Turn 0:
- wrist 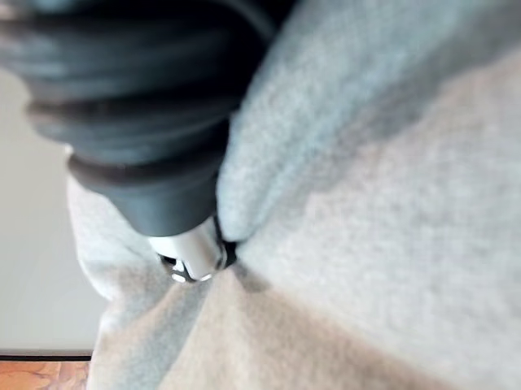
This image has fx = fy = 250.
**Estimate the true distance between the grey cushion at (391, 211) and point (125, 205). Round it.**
7 cm

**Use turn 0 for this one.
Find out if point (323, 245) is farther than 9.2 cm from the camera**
no

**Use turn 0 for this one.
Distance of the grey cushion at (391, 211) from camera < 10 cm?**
yes

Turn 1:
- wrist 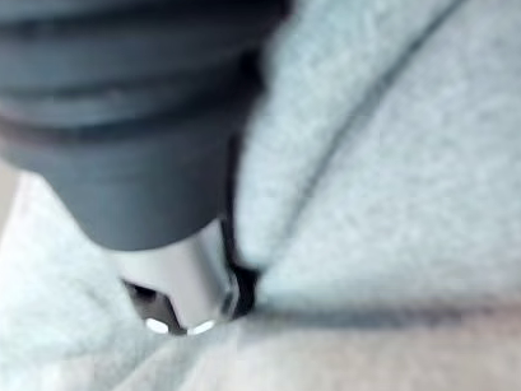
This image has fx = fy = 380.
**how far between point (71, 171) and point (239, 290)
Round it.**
4 cm

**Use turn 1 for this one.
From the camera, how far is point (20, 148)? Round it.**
6 cm

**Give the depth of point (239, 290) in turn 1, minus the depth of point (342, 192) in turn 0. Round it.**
2 cm

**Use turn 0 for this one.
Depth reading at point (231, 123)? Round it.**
7 cm

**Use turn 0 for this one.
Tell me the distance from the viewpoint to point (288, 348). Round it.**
7 cm

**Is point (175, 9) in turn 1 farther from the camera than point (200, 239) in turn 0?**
no

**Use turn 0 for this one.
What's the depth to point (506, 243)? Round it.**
5 cm

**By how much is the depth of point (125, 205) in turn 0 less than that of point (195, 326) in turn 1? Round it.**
2 cm

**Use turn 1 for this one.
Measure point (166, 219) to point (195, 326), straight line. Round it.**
3 cm

